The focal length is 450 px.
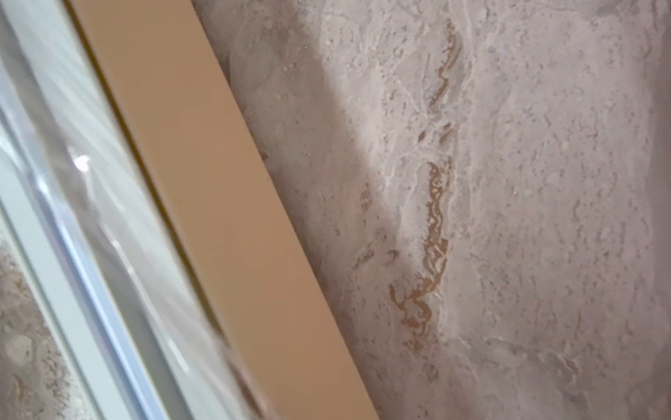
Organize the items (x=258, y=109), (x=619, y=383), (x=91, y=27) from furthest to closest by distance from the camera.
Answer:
(x=619, y=383)
(x=258, y=109)
(x=91, y=27)

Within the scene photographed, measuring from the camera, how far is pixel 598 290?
194 mm

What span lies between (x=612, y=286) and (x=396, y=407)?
102 millimetres

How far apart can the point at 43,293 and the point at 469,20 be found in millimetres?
189

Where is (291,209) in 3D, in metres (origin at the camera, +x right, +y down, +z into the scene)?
(-0.018, -0.001, 0.177)

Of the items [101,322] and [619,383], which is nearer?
[101,322]

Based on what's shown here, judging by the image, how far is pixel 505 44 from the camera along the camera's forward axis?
0.608 feet

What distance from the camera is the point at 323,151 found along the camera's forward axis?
0.177m

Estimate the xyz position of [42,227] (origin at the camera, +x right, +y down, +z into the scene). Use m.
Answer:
(-0.101, 0.006, 0.148)

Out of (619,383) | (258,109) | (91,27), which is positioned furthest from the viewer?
(619,383)

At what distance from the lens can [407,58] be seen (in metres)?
0.180

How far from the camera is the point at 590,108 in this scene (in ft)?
0.626

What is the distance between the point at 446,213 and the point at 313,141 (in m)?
0.060

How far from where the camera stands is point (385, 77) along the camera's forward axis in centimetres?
17.9

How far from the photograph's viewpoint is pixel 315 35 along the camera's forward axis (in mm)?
175

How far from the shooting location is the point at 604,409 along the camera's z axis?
0.196 meters

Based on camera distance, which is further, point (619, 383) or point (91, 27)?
point (619, 383)

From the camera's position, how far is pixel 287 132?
175 mm

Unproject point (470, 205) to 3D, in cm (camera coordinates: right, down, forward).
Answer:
(5.4, -0.2, 18.6)

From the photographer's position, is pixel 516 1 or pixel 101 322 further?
pixel 516 1

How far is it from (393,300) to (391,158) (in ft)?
0.175

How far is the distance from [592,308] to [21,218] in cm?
22.5

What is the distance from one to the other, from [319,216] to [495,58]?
3.67 inches
